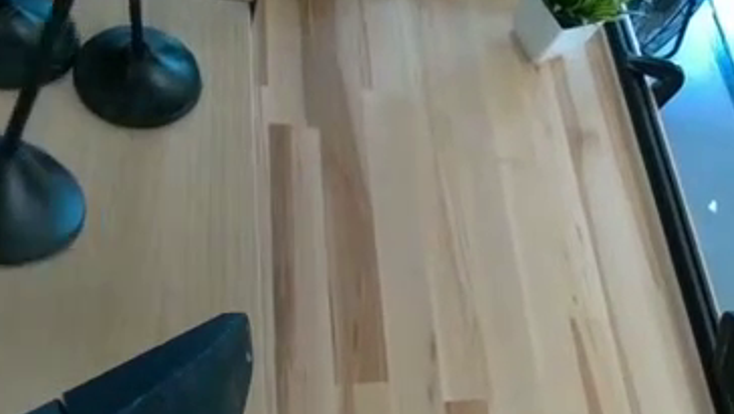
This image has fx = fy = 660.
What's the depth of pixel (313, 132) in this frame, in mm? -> 601
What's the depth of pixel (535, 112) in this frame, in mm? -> 688
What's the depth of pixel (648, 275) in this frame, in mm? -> 632
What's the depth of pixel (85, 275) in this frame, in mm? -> 345
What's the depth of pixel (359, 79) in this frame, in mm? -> 643
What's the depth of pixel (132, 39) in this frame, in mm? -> 371
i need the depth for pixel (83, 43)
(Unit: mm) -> 403
